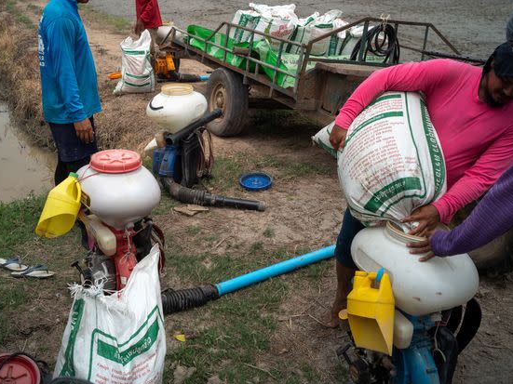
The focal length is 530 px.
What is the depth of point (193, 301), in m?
3.029
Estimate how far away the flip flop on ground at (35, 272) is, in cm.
338.2
